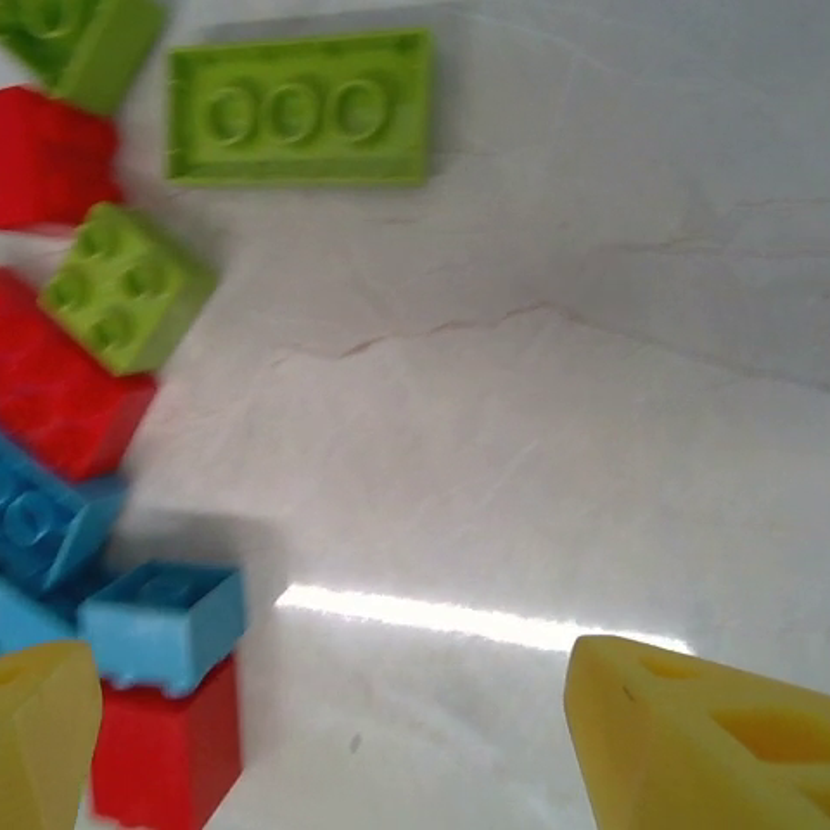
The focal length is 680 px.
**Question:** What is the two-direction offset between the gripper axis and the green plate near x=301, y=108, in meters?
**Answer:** To center the green plate near x=301, y=108 on the tool axis, the gripper moves 0.006 m to the left and 0.068 m up.

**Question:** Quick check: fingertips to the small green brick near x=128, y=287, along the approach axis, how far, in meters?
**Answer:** About 0.096 m along the axis.

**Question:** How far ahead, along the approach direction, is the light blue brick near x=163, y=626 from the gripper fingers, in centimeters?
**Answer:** About 5.9 cm along the axis.

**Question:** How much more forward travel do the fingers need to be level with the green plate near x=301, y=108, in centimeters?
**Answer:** About 10.5 cm.

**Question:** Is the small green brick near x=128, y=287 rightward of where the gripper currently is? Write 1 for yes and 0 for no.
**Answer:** 0

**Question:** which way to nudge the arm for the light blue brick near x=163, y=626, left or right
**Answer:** Easy: left.

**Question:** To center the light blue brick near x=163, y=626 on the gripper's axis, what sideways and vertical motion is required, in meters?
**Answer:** It's 0.040 m to the left and 0.047 m down.

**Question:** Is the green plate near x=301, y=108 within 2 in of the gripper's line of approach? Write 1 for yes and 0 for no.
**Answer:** 0

